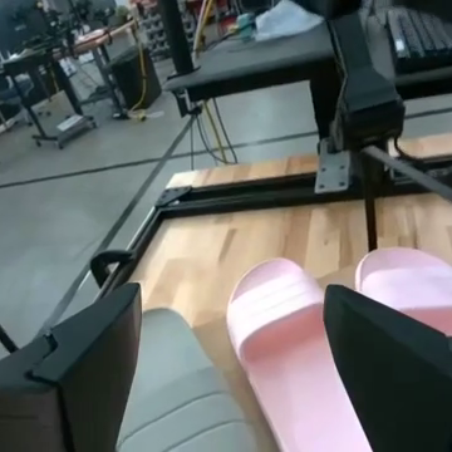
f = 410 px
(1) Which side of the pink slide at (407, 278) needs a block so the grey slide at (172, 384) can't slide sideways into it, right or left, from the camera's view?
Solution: Left.
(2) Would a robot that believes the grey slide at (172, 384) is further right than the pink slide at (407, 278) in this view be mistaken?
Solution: Yes.
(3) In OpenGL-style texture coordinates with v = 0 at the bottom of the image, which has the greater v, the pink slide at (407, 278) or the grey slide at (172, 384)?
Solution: The pink slide.
